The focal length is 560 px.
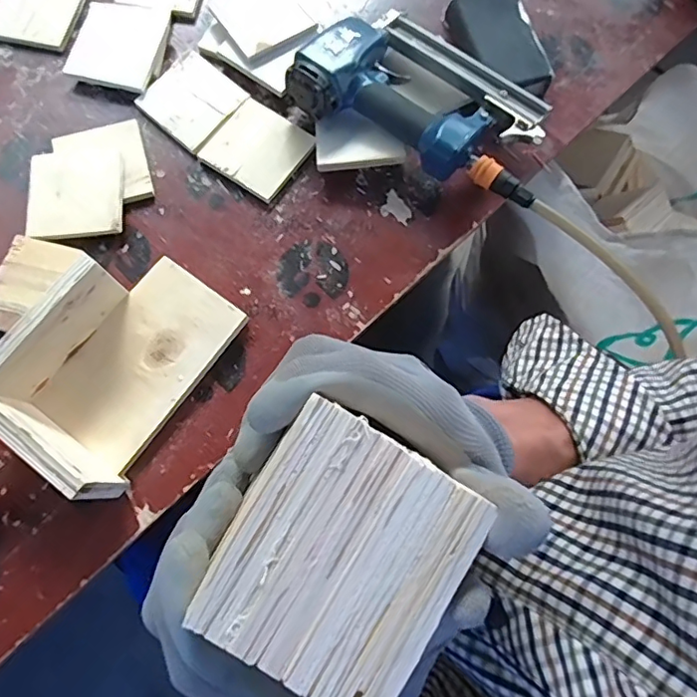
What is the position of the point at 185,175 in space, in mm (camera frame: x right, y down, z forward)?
(-169, -180, 557)

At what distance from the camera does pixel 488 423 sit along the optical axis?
0.310 meters

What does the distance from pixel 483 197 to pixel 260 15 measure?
12.32 inches

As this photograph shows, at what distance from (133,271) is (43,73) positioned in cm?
25.6

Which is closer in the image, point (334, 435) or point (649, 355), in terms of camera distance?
point (334, 435)

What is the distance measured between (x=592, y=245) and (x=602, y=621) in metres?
0.357

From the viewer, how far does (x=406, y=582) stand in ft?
0.689

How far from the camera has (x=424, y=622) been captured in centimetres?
21.0

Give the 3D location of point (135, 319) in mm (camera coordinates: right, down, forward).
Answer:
(-196, -28, 505)

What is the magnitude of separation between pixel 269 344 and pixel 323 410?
32.5 cm

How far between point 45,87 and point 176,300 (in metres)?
0.294

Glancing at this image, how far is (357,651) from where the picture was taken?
206 millimetres

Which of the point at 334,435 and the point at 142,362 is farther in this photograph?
the point at 142,362

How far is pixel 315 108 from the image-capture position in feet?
1.768

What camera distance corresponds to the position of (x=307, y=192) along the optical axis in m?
0.562

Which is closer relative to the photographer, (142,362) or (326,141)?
(142,362)

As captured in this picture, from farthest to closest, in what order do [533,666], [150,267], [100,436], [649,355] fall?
[649,355] > [150,267] > [100,436] > [533,666]

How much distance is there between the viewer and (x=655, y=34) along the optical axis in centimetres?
64.2

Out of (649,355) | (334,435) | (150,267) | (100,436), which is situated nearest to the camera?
(334,435)

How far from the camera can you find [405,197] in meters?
0.568

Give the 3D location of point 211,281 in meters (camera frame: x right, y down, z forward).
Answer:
(-0.134, -0.067, 0.534)

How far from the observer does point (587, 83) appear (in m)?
0.617

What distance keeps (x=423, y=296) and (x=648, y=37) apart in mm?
667
